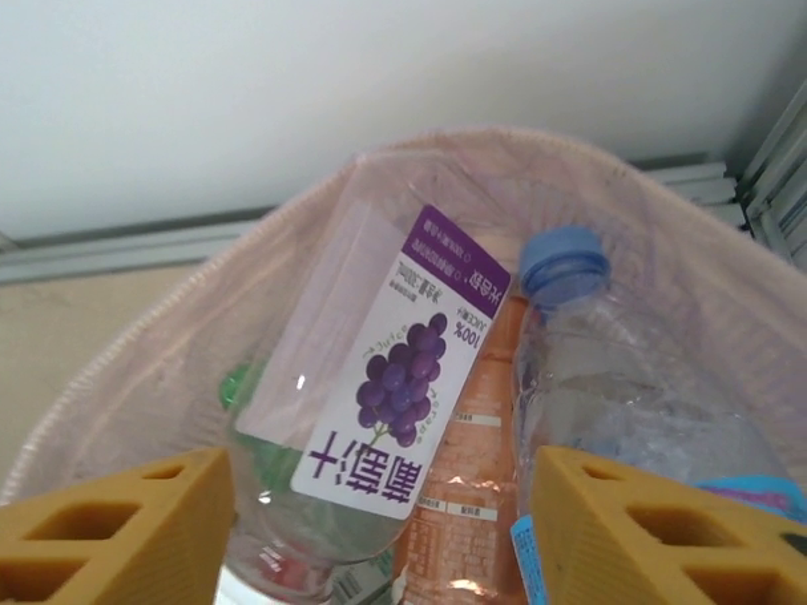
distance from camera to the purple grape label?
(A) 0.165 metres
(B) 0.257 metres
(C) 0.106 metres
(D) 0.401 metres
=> (A)
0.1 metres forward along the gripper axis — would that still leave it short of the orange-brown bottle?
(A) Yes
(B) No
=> (B)
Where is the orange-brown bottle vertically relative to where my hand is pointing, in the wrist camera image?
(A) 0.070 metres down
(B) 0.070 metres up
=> (A)
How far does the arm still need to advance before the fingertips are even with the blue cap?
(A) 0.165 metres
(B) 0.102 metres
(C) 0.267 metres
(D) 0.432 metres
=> (B)
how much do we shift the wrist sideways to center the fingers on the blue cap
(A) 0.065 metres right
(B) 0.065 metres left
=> (A)
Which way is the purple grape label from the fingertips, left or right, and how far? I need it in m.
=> 0.002 metres right
